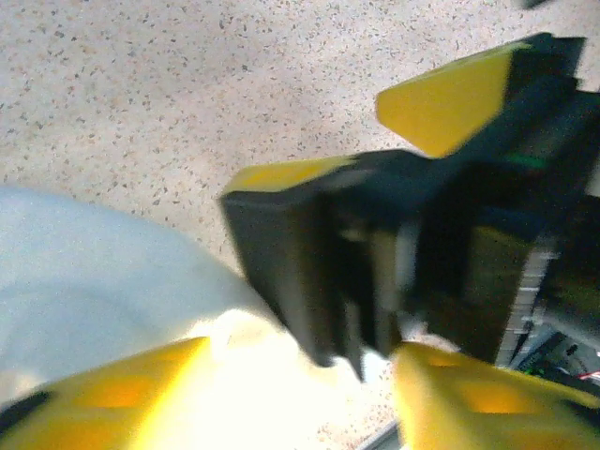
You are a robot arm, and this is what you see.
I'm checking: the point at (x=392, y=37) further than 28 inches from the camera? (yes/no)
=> no
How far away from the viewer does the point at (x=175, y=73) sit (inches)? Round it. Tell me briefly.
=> About 9 inches from the camera.
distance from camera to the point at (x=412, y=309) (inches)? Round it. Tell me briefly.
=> Somewhere near 3 inches.
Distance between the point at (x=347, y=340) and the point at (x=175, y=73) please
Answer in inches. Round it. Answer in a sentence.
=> It's about 8 inches.
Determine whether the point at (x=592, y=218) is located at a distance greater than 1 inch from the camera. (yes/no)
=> yes
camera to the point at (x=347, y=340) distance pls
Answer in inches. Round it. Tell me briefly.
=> Approximately 4 inches.
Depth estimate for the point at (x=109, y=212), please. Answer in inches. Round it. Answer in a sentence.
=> I'd estimate 9 inches.
